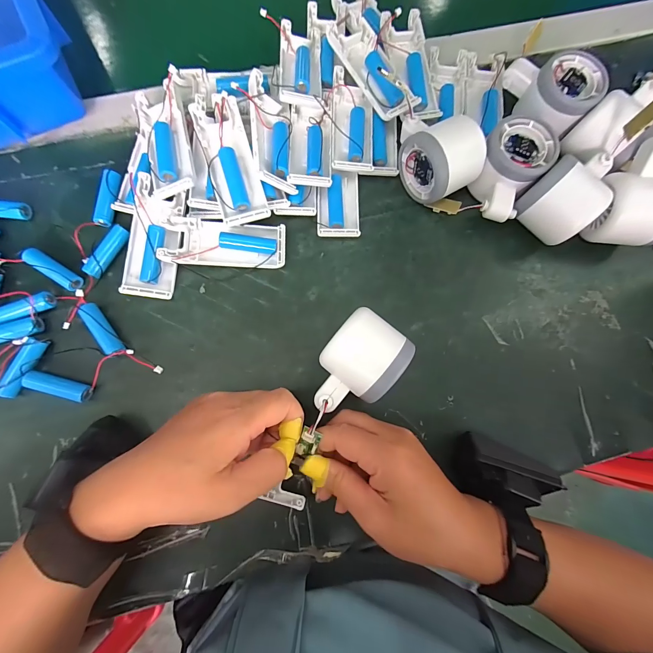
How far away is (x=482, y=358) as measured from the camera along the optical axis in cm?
28.4

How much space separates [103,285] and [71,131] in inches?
6.19

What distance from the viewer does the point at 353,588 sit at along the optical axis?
0.803ft

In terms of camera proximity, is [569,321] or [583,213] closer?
[583,213]

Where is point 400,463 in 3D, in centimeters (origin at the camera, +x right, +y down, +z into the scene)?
(4.8, 8.8, 20.3)

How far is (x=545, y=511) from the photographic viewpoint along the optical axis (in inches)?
38.36

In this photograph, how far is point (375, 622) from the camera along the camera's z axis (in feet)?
0.732

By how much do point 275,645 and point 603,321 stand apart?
37.6 cm

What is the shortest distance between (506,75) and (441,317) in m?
0.244

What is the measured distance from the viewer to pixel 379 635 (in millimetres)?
216

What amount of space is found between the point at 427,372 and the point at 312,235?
166 mm

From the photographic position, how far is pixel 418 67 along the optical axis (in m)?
0.301

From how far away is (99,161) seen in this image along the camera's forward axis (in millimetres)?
297

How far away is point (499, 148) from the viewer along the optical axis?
0.263 meters

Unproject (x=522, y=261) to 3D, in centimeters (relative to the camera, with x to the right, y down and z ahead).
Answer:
(18.9, -6.3, 30.4)

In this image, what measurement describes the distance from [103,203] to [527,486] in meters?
0.413

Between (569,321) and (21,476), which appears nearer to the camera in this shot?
(21,476)

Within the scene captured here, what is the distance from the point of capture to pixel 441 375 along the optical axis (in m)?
0.281

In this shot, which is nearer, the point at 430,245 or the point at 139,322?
the point at 139,322

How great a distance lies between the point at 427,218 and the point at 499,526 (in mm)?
259

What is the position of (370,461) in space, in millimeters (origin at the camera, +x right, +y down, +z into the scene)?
(29, 89, 209)
